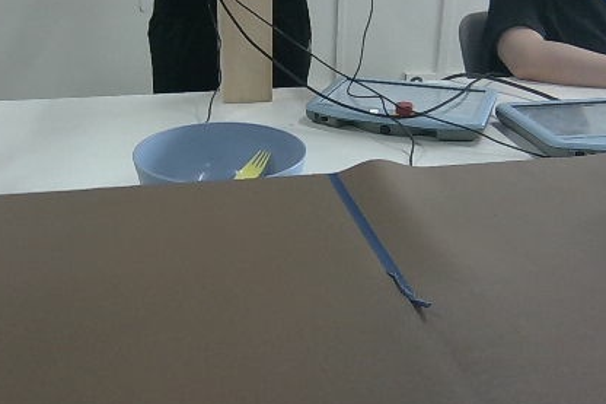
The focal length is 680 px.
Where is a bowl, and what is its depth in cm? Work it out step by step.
Location: (204, 150)
Edge pixels: (133, 156), (304, 146)
Size in the image = sqrt((304 - 133)^2 + (156 - 146)^2) = 171 px
True size: about 19.7 cm
Depth = focal length * true size / size in the image = 680 * 19.7 / 171 = 78.3 cm
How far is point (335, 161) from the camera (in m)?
0.979
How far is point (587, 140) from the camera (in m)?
0.971
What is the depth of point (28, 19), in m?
2.389
